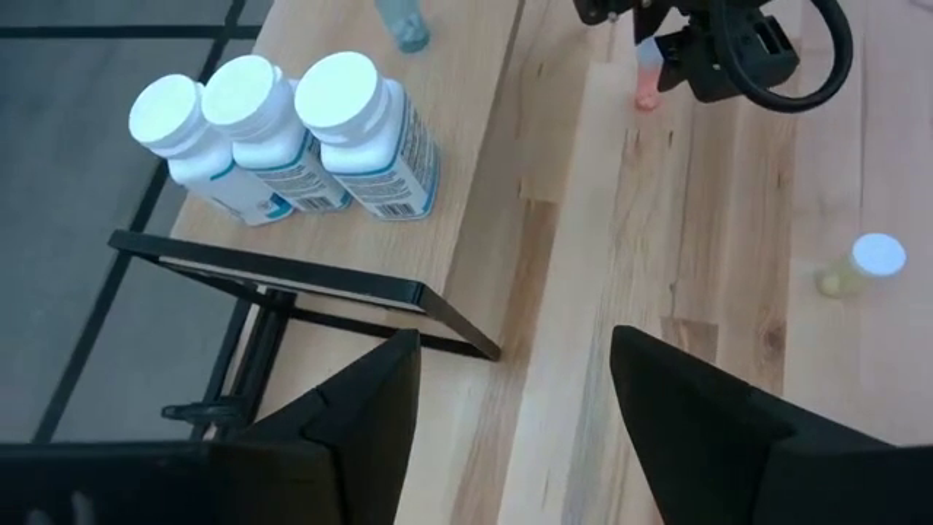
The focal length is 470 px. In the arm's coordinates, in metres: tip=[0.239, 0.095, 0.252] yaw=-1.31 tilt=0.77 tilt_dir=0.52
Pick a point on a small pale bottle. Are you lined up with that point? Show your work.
Small pale bottle: pixel (872, 261)
Going straight down, the gripper lands at: (573, 427)
Gap right in the picture ~ 0.185 m
Gap up in the picture ~ 0.085 m
Picture right, in the arm's axes = (cos(yaw), sin(yaw)) = (cos(-1.31), sin(-1.31)) = (0.258, -0.966)
Picture up, in the arm's axes = (-sin(yaw), cos(yaw)) = (0.966, 0.258)
Move = gap right * picture right + gap up * picture up = 0.185 * (0.258, -0.966) + 0.085 * (0.966, 0.258) = (0.130, -0.157) m
Goal = tip + move = (0.239, 0.095) + (0.130, -0.157) = (0.369, -0.062) m
Length of the move = sqrt(0.130**2 + (-0.157)**2) = 0.204 m
Lined up (within 0.02 m)? 0.204 >= 0.02, so no
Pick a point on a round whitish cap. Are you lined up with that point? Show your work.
Round whitish cap: pixel (166, 121)
Going straight down, the gripper lands at: (573, 427)
Gap right in the picture ~ -0.165 m
Gap up in the picture ~ 0.123 m
Picture right, in the arm's axes = (cos(yaw), sin(yaw)) = (cos(-1.31), sin(-1.31)) = (0.258, -0.966)
Picture up, in the arm's axes = (-sin(yaw), cos(yaw)) = (0.966, 0.258)
Move = gap right * picture right + gap up * picture up = -0.165 * (0.258, -0.966) + 0.123 * (0.966, 0.258) = (0.076, 0.191) m
Goal = tip + move = (0.239, 0.095) + (0.076, 0.191) = (0.315, 0.286) m
Length of the move = sqrt(0.076**2 + 0.191**2) = 0.206 m
Lined up (within 0.02 m)? 0.206 >= 0.02, so no
